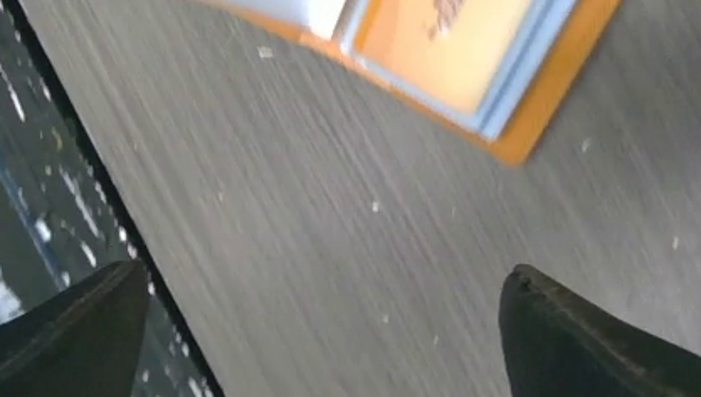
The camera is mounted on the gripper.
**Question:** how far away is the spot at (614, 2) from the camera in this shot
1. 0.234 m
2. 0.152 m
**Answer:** 1.

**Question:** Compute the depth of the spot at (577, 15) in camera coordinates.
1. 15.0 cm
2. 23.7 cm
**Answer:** 2.

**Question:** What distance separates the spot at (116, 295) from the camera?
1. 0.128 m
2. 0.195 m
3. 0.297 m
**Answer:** 1.

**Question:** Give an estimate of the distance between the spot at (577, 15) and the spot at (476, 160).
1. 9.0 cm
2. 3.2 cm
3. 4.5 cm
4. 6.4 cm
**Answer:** 4.

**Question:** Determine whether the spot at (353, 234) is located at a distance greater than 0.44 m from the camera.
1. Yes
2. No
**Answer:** 2.

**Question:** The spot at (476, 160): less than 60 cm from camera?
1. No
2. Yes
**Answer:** 2.

